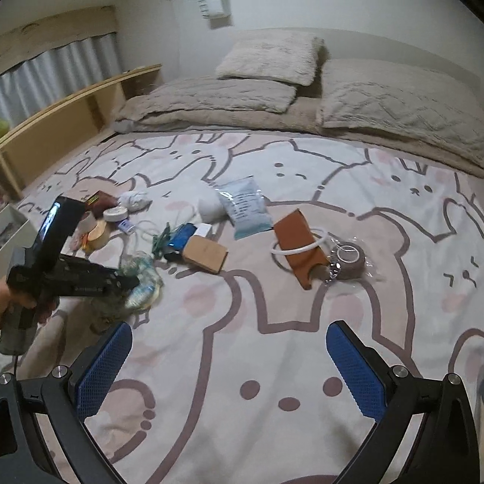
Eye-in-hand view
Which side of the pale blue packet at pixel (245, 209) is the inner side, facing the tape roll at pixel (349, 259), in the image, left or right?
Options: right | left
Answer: right
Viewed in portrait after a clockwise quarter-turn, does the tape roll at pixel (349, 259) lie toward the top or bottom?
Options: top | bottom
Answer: bottom
